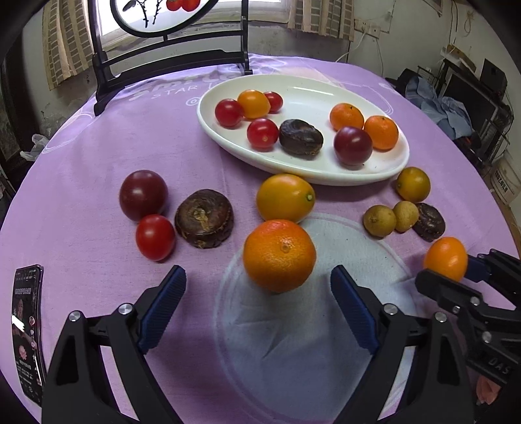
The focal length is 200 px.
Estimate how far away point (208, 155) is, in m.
0.191
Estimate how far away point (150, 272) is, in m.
0.123
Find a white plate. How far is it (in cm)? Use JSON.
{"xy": [325, 176], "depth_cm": 13.1}
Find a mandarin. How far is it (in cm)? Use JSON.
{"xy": [279, 254], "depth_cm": 10.3}
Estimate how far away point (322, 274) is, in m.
0.127
